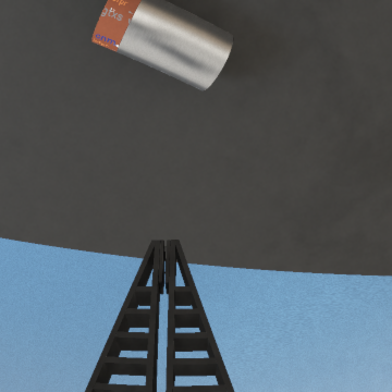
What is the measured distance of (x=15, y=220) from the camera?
0.256 m

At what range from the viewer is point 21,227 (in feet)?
0.857

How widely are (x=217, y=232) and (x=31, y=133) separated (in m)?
0.156

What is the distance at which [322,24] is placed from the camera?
0.556 feet

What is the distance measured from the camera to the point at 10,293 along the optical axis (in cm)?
146.2

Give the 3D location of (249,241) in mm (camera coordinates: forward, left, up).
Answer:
(282, -43, -37)

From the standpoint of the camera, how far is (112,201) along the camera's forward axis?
24.7 centimetres

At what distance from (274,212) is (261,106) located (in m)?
0.091

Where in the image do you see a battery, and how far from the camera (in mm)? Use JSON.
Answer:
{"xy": [164, 39], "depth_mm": 144}

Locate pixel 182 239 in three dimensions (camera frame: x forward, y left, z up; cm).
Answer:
(27.7, 1.1, -3.5)

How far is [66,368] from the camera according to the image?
6.821ft

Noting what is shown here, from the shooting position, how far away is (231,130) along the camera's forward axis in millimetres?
214

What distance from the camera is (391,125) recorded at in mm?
213
